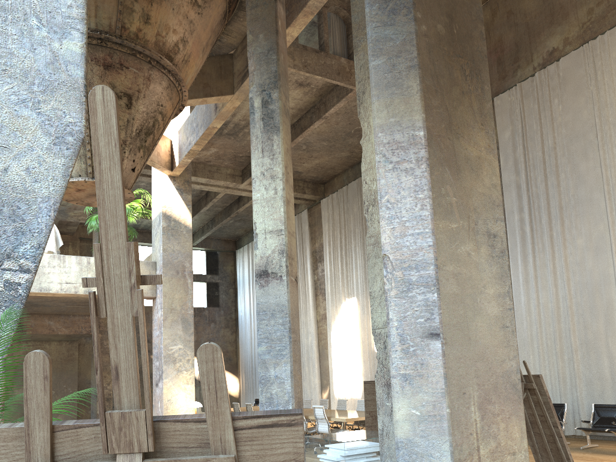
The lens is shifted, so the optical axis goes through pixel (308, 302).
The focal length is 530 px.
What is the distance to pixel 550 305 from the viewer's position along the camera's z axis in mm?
12361

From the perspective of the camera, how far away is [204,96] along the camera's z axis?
7.66m

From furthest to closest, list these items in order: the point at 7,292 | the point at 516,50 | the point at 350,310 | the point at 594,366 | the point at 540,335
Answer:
the point at 350,310, the point at 516,50, the point at 540,335, the point at 594,366, the point at 7,292

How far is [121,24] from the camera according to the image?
199 inches

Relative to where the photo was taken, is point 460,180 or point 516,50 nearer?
point 460,180

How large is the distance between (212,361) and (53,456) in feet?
1.16

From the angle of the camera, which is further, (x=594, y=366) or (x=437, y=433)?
(x=594, y=366)

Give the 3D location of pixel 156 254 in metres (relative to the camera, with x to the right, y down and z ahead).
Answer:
(-3.01, -0.95, 10.47)

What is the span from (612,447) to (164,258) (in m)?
9.42

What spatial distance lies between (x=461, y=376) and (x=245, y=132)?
1417 cm

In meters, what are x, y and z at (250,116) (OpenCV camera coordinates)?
(-0.55, -1.79, 5.07)

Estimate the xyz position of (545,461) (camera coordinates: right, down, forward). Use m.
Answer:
(2.25, 1.51, 5.02)

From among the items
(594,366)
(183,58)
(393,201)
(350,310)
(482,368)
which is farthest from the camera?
(350,310)

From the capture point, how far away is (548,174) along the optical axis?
1249 cm

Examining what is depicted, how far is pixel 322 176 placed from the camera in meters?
20.6

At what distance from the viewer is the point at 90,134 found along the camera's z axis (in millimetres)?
5230

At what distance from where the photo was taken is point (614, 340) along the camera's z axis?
36.1ft

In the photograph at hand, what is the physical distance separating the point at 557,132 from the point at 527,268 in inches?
127

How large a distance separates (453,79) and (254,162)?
1.94m

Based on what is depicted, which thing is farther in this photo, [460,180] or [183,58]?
[183,58]

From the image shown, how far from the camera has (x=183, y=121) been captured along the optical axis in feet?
35.3

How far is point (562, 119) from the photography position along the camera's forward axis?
40.2 feet

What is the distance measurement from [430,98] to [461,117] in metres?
0.36
